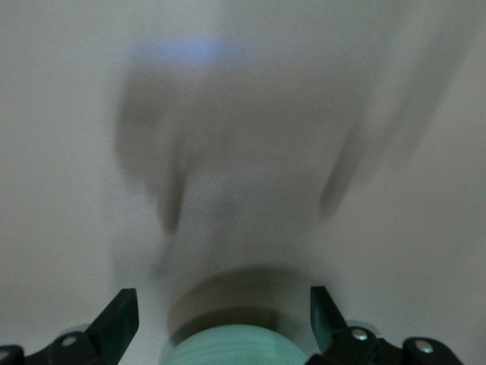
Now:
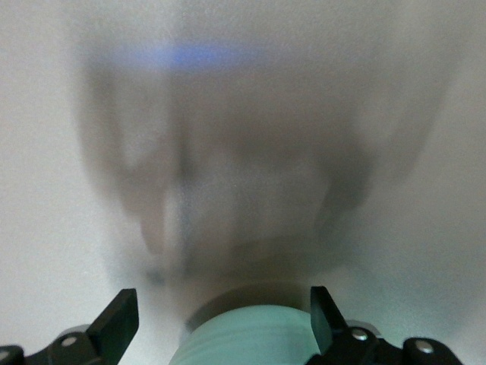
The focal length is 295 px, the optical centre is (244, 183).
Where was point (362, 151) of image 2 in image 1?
[341, 203]
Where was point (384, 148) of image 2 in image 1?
[359, 202]
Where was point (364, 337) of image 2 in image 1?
on the gripper
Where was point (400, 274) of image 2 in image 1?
[363, 307]
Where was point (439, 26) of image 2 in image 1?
[405, 119]
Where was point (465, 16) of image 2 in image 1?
[424, 115]
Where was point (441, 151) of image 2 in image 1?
[402, 210]
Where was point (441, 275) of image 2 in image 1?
[396, 312]
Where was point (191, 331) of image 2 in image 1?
[175, 345]
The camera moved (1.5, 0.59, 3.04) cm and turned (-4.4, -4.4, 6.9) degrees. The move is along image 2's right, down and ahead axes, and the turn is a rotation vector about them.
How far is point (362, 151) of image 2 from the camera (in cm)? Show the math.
Match in image 1: (341, 203)
Lens distortion: small
With the camera's turn undone = (341, 203) rotated by (4.4, 4.4, -6.9) degrees = (367, 167)
Disparity in y = 167 - 151 = 16 px
Pixels from centre = 167 - 183 = -16 px
Depth = (focal length · move down - pixels from centre · move ahead) / disparity = (295 · 0.59 - (-16) · 3.04) / 16 = (174.05 - (-48.64)) / 16 = 222.69 / 16 = 13.9 cm
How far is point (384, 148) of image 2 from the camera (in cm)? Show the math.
Match in image 1: (359, 202)
Lens distortion: small
With the camera's turn undone = (359, 202) rotated by (4.4, 4.4, -6.9) degrees = (386, 164)
Disparity in y = 164 - 148 = 16 px
Pixels from centre = 164 - 183 = -19 px
Depth = (focal length · move down - pixels from centre · move ahead) / disparity = (295 · 0.59 - (-19) · 3.04) / 16 = (174.05 - (-57.76)) / 16 = 231.81 / 16 = 14.5 cm
